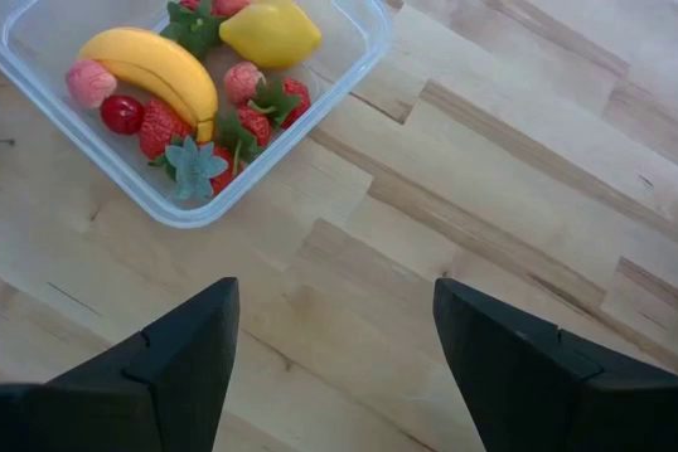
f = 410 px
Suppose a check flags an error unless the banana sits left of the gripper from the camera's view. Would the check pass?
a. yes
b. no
a
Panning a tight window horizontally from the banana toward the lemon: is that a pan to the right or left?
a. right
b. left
a
